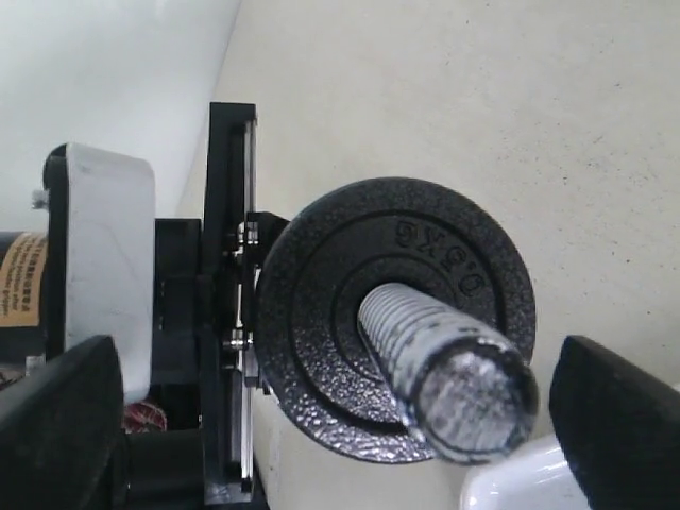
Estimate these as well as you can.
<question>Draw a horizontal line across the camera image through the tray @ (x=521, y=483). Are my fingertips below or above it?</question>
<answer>In the camera image, the fingertips are above the tray @ (x=521, y=483).</answer>
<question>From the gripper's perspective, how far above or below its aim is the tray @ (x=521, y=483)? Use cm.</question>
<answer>Looks like 14.7 cm down.</answer>
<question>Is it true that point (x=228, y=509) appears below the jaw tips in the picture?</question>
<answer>Yes.</answer>
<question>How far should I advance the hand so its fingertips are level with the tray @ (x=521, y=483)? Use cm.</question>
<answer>It's 10.9 cm.</answer>
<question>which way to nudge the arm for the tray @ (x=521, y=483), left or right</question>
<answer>That's right.</answer>
